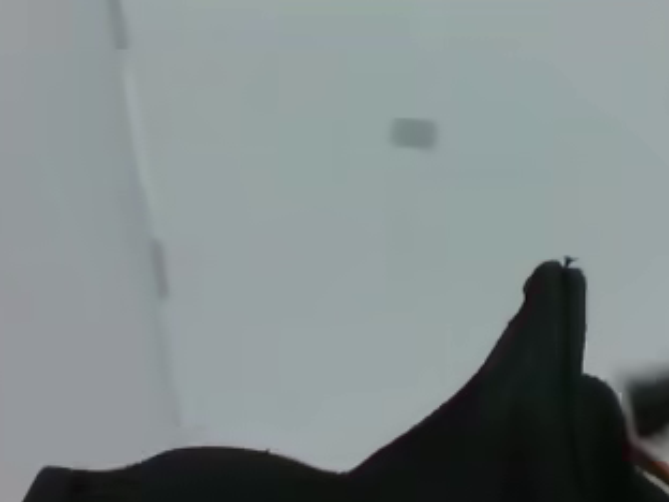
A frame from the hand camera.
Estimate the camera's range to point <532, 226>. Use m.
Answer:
About 0.909m.
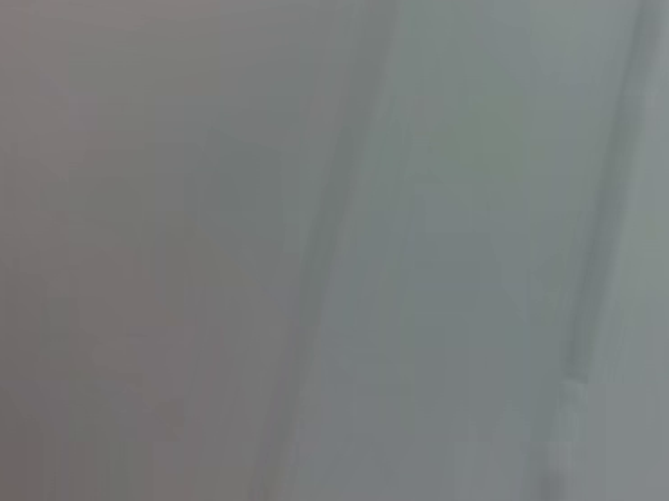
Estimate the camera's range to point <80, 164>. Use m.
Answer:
About 0.564m.
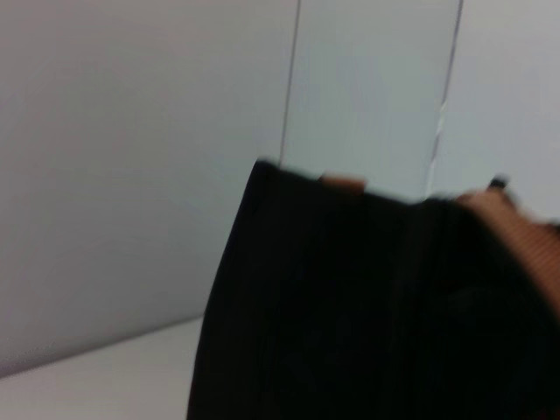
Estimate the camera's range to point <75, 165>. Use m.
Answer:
About 0.424m.
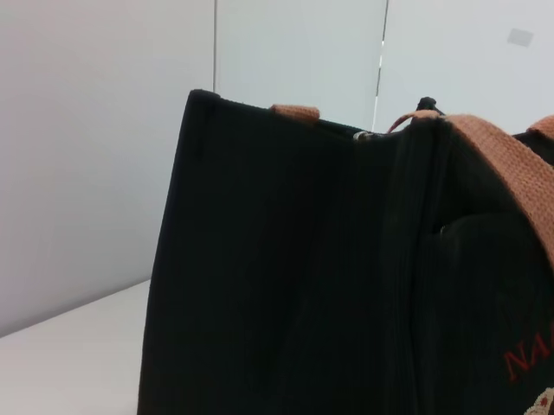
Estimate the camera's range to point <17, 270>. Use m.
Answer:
About 0.438m.
